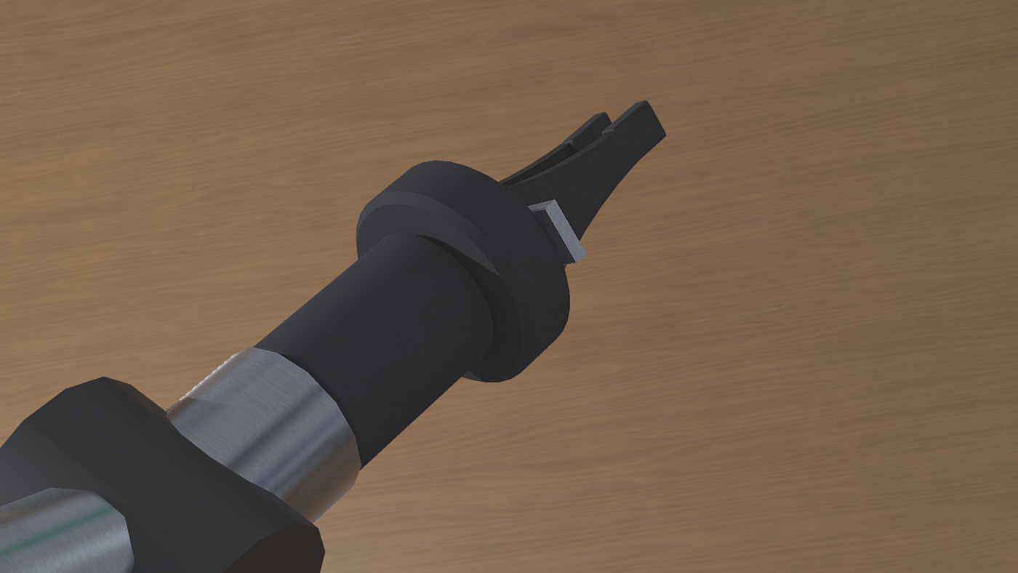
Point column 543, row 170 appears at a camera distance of 0.79 metres.
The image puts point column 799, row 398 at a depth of 1.63 metres.
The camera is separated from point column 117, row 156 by 1.83 metres.
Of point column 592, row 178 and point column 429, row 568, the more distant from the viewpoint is point column 429, row 568.
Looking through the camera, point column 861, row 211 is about 1.68 metres away.
